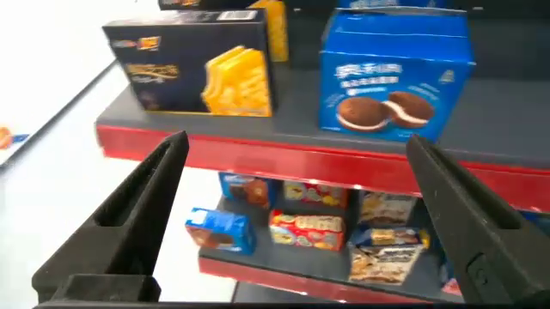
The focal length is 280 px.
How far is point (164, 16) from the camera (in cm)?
27.0
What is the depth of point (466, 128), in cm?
27.2
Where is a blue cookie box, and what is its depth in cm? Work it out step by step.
Pixel: (395, 73)
Endpoints: (322, 71), (469, 76)
Span in the image = sqrt((469 - 322)^2 + (76 - 71)^2) = 147 px
True span: about 10.9 cm
Depth = focal length * true span / span in the image = 280 * 10.9 / 147 = 20.8 cm
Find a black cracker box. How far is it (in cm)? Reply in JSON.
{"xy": [198, 69], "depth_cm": 27.9}
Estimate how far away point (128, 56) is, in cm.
28.2
